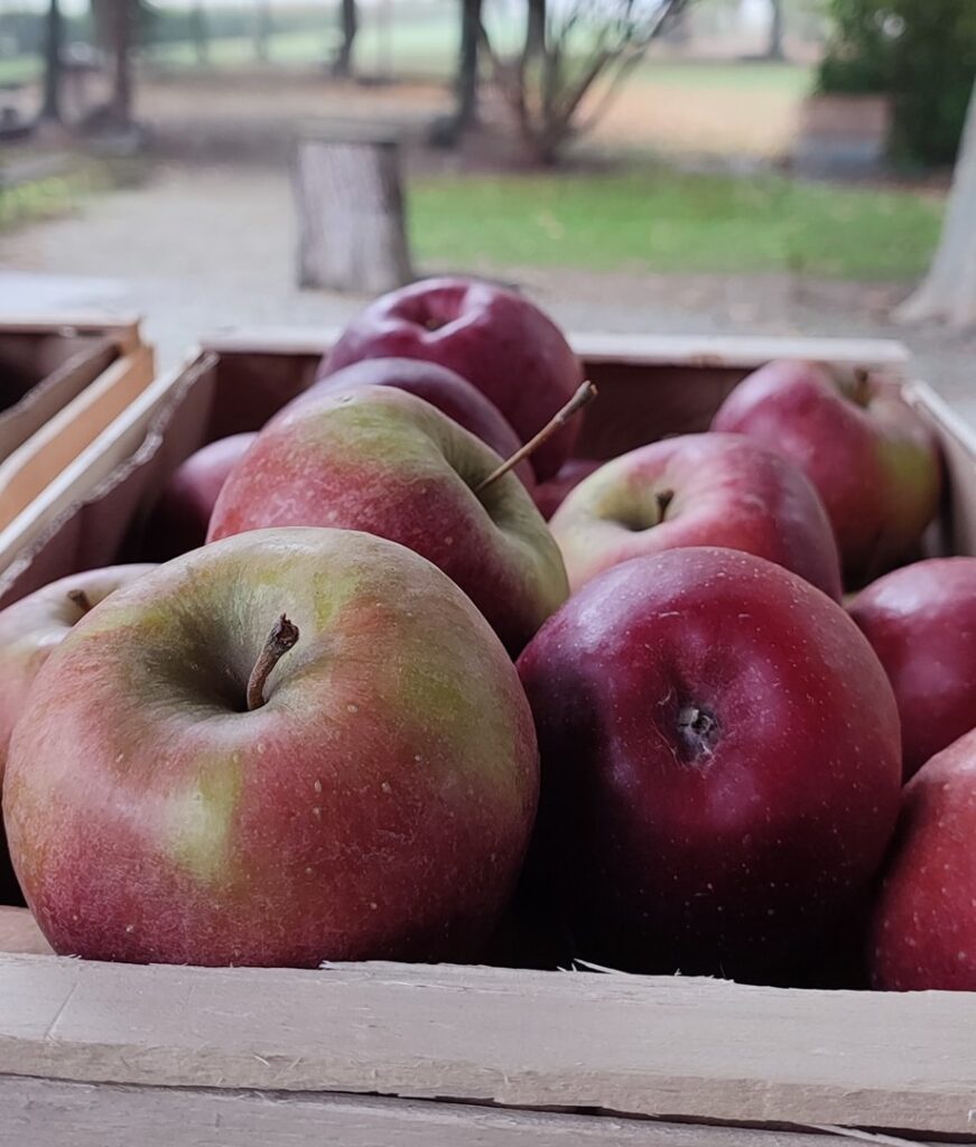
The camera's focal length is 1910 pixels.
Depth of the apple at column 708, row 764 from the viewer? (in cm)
33.3 cm
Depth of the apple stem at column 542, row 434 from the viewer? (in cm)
35.9 cm
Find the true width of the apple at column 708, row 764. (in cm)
7.4 cm
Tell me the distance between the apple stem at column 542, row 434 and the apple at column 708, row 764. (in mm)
71 mm
